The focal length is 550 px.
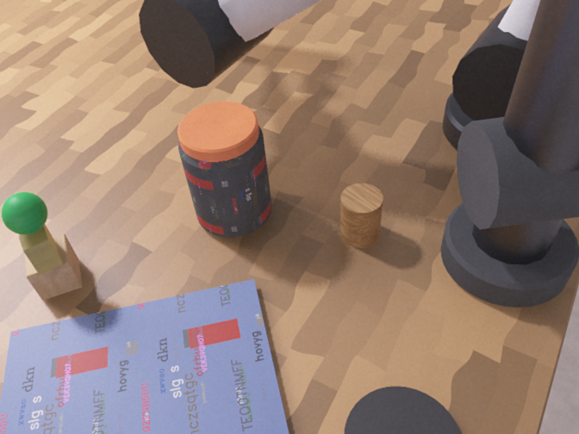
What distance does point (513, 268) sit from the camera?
498 mm

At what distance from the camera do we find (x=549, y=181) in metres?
0.418

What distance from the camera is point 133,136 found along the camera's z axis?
2.363 feet

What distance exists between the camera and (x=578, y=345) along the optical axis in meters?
1.195

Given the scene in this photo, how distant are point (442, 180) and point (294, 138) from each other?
188mm

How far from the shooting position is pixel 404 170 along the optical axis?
25.26 inches

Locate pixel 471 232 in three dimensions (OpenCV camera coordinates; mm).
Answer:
(172, 14, 529)

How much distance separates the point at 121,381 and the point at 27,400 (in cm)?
8.3

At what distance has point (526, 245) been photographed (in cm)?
48.1

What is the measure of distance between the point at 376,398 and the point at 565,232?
236 mm

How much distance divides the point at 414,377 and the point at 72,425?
0.949 ft

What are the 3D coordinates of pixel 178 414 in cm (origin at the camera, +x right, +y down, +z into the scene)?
(-9.2, 16.4, 44.9)

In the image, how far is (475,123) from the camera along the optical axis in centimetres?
44.6

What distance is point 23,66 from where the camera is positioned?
86.3 centimetres

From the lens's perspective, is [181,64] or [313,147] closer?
[181,64]

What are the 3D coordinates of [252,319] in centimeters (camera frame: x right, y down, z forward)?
(-3.5, 9.5, 50.7)

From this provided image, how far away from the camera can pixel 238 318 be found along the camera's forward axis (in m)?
0.509

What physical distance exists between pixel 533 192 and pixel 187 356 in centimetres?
31.5

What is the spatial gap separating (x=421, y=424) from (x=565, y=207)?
202 mm
